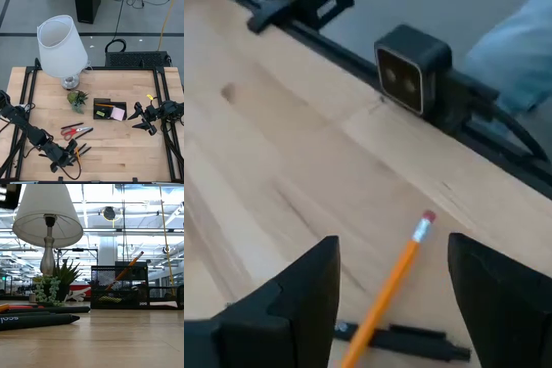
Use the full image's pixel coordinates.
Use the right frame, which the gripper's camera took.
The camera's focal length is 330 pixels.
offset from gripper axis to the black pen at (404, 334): right 1.2cm, then down 7.3cm
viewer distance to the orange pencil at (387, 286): 18.1cm
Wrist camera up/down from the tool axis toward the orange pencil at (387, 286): down
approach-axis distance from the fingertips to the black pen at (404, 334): 3.6cm
